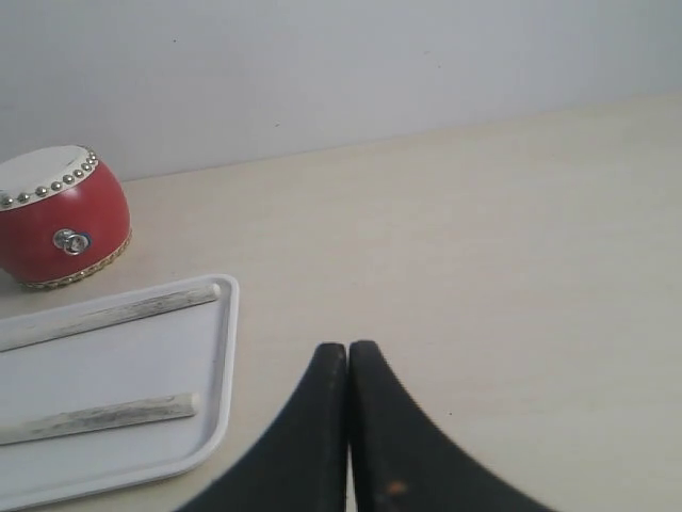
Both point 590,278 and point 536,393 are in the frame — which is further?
point 590,278

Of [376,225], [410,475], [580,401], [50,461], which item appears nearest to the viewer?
[410,475]

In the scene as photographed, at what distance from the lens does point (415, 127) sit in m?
0.655

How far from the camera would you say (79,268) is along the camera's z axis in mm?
507

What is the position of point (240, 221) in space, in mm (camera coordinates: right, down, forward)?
(-105, -15, 558)

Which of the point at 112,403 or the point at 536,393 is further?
the point at 112,403

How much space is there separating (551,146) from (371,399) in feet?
1.792

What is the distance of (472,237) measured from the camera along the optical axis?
46.0 cm

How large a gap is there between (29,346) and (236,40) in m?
0.377

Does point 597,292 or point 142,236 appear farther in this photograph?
point 142,236

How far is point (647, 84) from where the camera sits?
61.7cm

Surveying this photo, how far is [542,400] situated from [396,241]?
0.655 feet

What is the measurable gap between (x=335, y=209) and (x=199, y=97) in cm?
23.7

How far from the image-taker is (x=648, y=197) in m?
0.461

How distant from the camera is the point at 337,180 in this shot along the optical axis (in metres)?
0.597

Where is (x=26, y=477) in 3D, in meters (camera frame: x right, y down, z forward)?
(-0.197, 0.152, 0.333)

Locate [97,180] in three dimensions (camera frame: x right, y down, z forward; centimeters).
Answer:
(-23.0, -5.2, 50.3)

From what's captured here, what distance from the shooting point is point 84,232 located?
49.2 cm

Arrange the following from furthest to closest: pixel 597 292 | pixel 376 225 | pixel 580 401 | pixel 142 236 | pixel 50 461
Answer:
pixel 142 236 > pixel 376 225 > pixel 597 292 > pixel 50 461 > pixel 580 401

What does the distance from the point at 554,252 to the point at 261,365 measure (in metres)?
0.246

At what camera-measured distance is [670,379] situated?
30.9 cm

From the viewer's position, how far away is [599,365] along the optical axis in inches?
12.83

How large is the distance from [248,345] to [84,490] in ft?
0.444
